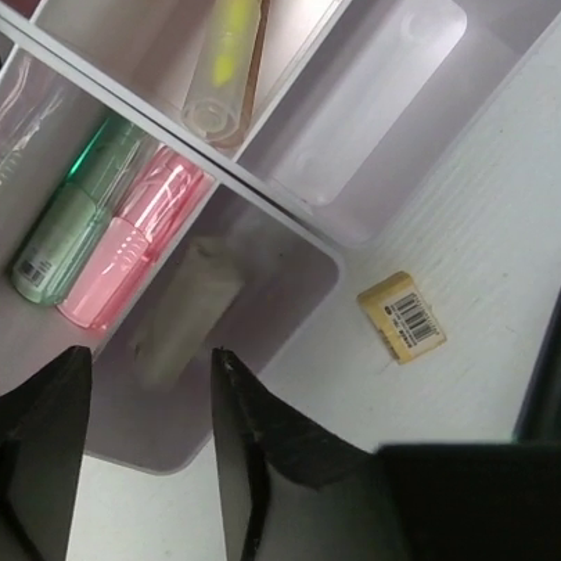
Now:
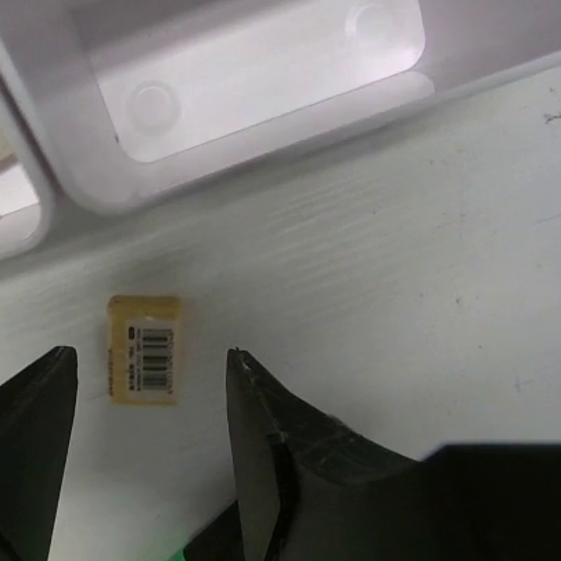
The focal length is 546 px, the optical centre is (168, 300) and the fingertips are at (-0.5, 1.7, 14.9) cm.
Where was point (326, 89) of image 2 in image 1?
[415, 83]
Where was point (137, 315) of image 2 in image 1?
[384, 297]
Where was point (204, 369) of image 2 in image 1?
[449, 306]
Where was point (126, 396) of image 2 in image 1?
[409, 354]
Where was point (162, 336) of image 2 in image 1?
[410, 300]
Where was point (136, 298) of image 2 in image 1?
[375, 287]
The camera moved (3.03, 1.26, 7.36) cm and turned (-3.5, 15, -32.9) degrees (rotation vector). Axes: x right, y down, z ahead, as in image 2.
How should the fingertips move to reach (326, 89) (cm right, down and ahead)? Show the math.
Match in image 1: (415, 83)
Lens distortion: small
With the camera's turn undone = (415, 83) rotated by (3.5, -15, 32.9) degrees = (345, 188)
Shift in y = 188 − 89 = 99 px
Pixels from centre = 188 − 300 = -112 px
Depth = (focal length × move down − pixels from centre × move ahead) ÷ shift = (546 × 1.26 − (-112) × 7.36) ÷ 99 = (687.96 − (-824.32)) ÷ 99 = 1512.28 ÷ 99 = 15.3 cm
Right of the camera = (x − centre x) × depth ÷ focal length = (326 − 168) × 15.3 ÷ 546 = 4.4 cm
Down from the camera = (y − centre y) × depth ÷ focal length = (89 − 300) × 15.3 ÷ 546 = -5.9 cm
Offset = (right, down, depth) − fingertips = (4.4, -5.9, 15.3) − (-0.5, 1.7, 14.9) = (4.9, -7.6, 0.4) cm
Between the fingers? no
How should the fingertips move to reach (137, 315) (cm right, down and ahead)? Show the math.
Match in image 1: (384, 297)
Lens distortion: small
With the camera's turn undone = (384, 297) rotated by (3.5, -15, 32.9) degrees = (216, 338)
Shift in x = 216 − 137 = 79 px
Pixels from centre = 216 − 168 = 48 px
Depth = (focal length × move right − pixels from centre × move ahead) ÷ shift = (546 × 3.03 − 48 × 7.36) ÷ 79 = (1654.38 − 353.28) ÷ 79 = 1301.1 ÷ 79 = 16.5 cm
Right of the camera = (x − centre x) × depth ÷ focal length = (137 − 168) × 16.5 ÷ 546 = -0.9 cm
Down from the camera = (y − centre y) × depth ÷ focal length = (315 − 300) × 16.5 ÷ 546 = 0.5 cm
Offset = (right, down, depth) − fingertips = (-0.9, 0.5, 16.5) − (-0.5, 1.7, 14.9) = (-0.4, -1.2, 1.6) cm
Between the fingers? no
